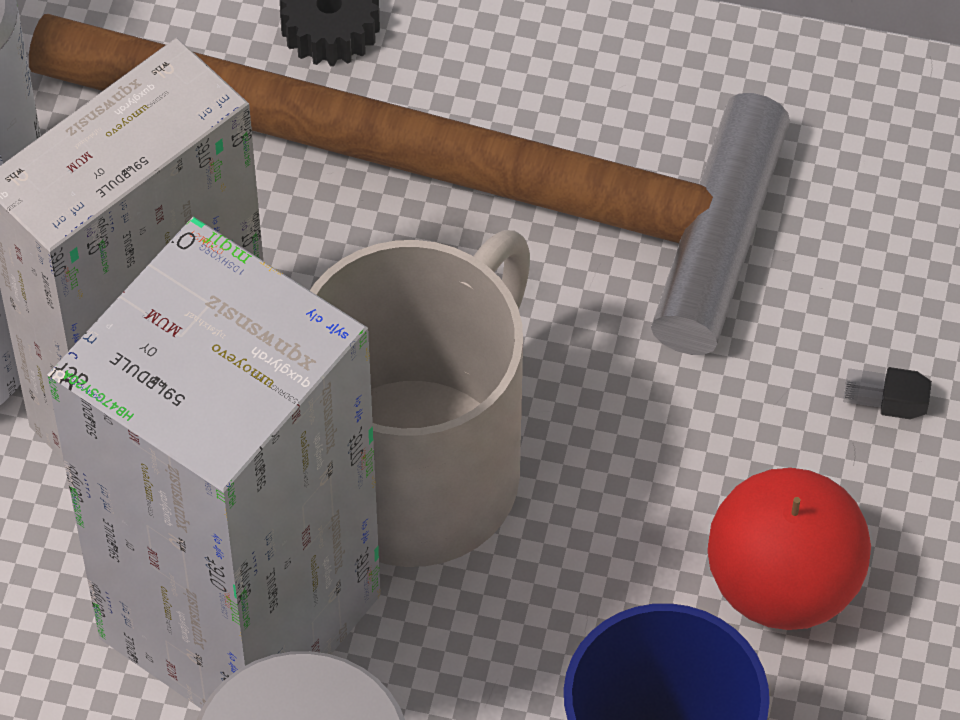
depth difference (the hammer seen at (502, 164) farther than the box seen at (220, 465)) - 0.9ft
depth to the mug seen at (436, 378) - 4.7ft
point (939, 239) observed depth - 4.8ft
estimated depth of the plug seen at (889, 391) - 4.6ft
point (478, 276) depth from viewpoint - 4.4ft
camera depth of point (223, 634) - 4.2ft
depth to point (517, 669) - 4.5ft
